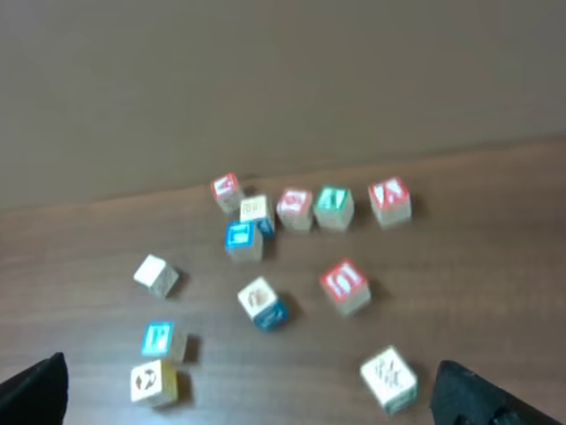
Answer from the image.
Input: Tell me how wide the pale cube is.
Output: 3.3 centimeters
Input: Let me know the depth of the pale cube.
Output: 29.7 centimeters
